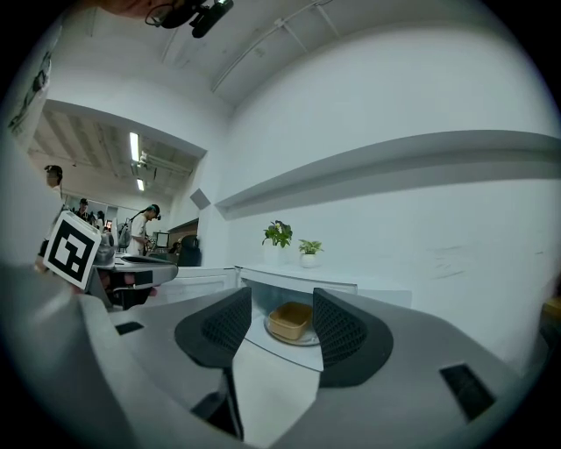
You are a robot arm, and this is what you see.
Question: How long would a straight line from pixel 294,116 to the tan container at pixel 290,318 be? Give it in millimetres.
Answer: 1096

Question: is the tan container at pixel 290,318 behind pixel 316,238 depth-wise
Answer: no

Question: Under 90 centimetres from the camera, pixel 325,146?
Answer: yes

